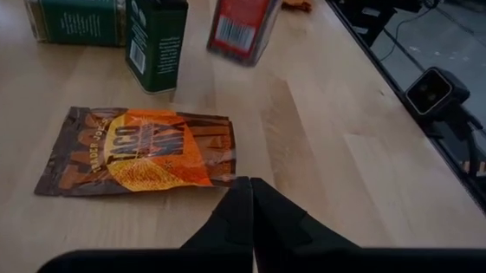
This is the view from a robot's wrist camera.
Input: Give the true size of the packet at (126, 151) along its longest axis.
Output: 4.8 in.
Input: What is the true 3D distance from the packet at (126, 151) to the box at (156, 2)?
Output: 4.3 in.
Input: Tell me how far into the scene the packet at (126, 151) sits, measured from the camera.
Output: 7.6 in.
